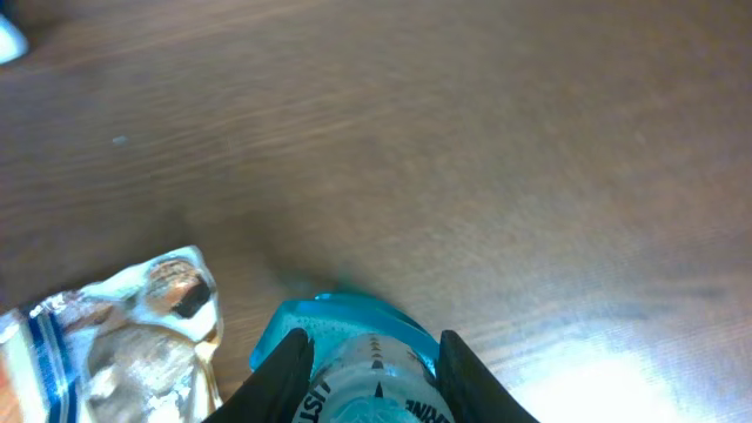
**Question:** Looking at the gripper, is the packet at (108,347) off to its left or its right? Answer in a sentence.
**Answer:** Relative to my fingers, the packet at (108,347) is on my left.

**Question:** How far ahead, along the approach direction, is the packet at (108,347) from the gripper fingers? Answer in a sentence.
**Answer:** Looking down the gripper's axis, the fingertips are behind the packet at (108,347) by 85 mm.

